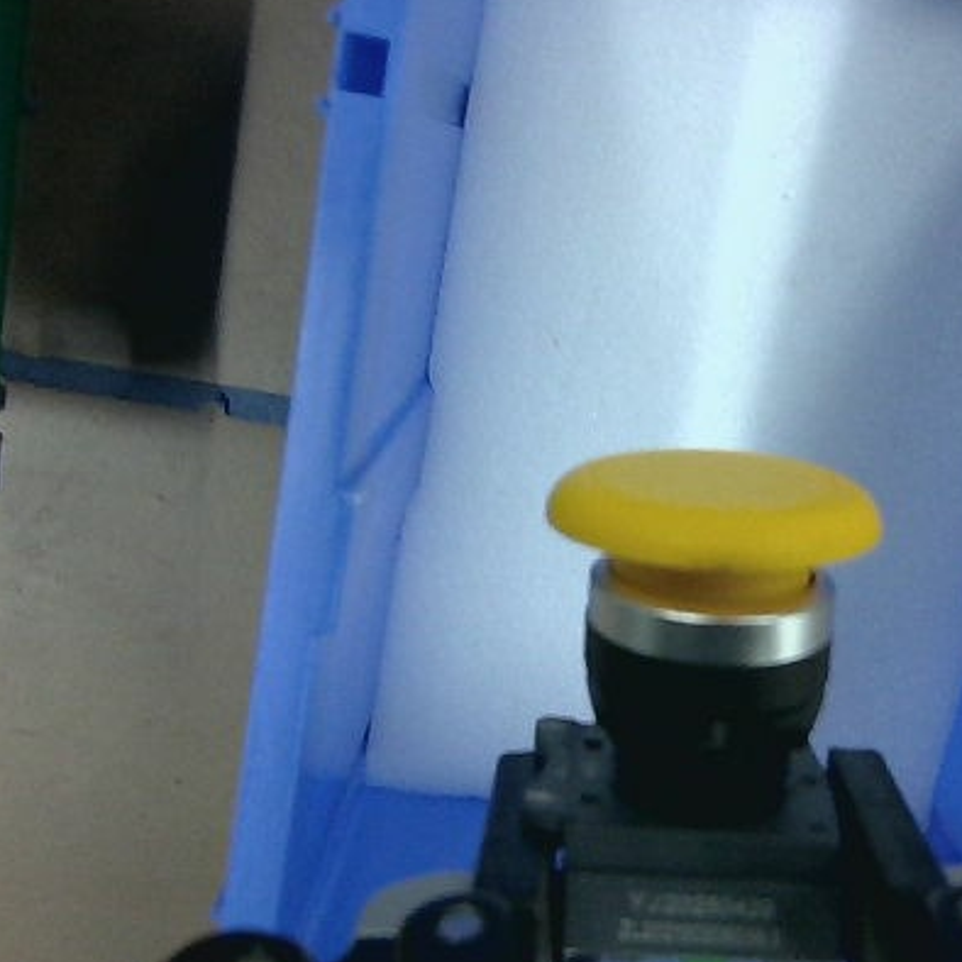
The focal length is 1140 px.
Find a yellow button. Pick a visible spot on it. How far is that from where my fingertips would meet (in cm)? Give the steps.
Where the fingertips would meet: pixel (689, 821), depth ~ 16.0 cm
Yellow button: pixel (694, 523), depth ~ 13.6 cm
Forward = object depth - fingertip depth = 13.6 - 16.0 = -2.4 cm
Right of the fingertips ~ -0.1 cm
Down from the fingertips ~ -4.4 cm
Total distance = sqrt(forward**2 + right**2 + down**2) = sqrt((-2.4)**2 + (-0.1)**2 + (-4.4)**2) = 5.0 cm
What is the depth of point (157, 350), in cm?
35.1
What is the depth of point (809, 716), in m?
0.143
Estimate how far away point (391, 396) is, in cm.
26.9
